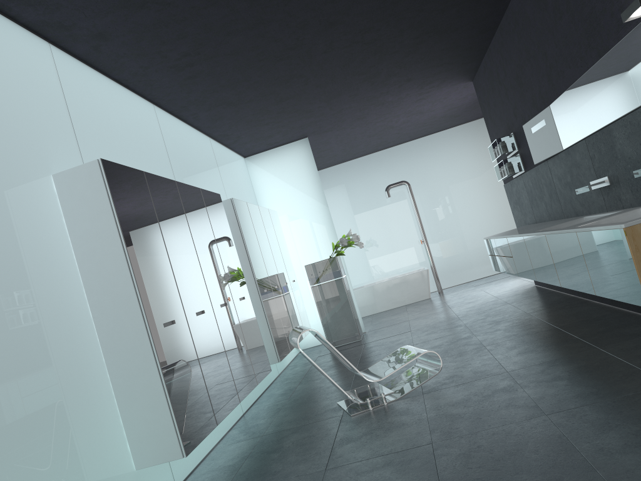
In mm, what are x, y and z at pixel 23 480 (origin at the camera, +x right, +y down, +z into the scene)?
(-1570, 1201, 2933)

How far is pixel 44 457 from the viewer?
10.3 feet

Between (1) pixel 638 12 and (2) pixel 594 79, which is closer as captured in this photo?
(1) pixel 638 12

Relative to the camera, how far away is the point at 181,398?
411 cm

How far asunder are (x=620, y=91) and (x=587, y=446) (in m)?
3.00

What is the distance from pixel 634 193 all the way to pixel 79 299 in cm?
466

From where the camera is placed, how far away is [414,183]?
45.4ft

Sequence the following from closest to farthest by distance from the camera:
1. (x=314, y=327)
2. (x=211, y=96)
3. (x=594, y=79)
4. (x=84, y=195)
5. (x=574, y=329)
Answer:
(x=84, y=195), (x=594, y=79), (x=574, y=329), (x=211, y=96), (x=314, y=327)

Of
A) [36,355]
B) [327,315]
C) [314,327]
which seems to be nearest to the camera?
[36,355]

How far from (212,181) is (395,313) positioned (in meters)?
5.46

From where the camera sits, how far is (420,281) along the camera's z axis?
12685mm

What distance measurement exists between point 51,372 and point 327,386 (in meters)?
3.76

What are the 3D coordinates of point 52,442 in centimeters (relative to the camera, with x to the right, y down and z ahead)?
(-156, 110, 323)

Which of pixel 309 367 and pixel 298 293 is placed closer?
pixel 309 367

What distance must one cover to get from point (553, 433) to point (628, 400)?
591mm

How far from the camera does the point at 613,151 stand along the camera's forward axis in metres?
5.06

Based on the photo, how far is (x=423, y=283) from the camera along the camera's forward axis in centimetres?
1268

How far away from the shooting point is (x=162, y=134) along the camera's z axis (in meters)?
6.53

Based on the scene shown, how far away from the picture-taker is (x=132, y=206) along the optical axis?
4.25 metres

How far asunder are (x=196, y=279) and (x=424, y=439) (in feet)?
8.08

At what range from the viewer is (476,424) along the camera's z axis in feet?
12.8

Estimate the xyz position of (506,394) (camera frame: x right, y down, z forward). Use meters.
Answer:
(1.46, 1.12, 4.35)
